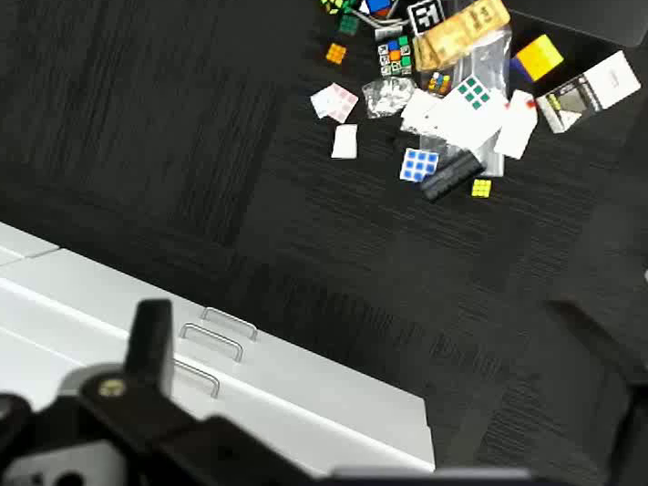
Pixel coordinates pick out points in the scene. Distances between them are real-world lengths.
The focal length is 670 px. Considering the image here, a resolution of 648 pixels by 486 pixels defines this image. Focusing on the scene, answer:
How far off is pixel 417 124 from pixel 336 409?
59.6 centimetres

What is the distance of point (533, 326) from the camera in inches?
55.56

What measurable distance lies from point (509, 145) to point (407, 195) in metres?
0.210

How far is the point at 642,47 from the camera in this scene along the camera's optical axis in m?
1.313

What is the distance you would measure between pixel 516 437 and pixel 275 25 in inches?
38.32

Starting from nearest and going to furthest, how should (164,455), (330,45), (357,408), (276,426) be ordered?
(164,455) < (276,426) < (357,408) < (330,45)

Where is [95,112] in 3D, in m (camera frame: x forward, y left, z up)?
(1.414, 0.499, 0.286)

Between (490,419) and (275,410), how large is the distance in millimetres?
614

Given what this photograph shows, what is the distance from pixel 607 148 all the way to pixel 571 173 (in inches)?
2.94

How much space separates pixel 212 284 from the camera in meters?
1.458

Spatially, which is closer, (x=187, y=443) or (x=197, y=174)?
(x=187, y=443)

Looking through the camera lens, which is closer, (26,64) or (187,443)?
(187,443)

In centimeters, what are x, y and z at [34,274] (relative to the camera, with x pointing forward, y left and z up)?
(113.5, 51.7, -5.5)

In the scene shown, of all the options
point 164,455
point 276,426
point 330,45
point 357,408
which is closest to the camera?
point 164,455

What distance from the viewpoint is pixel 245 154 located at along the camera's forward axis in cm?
140.6

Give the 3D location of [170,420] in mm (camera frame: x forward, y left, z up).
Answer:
(101, 24, -28)

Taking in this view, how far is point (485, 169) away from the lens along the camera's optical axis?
1.373 meters

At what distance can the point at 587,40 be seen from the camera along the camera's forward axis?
130.8 cm

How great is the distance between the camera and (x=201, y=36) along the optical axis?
137.2cm

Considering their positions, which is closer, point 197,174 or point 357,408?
point 357,408

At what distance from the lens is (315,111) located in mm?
1378

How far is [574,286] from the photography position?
139.3cm

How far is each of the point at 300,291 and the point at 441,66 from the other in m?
0.530
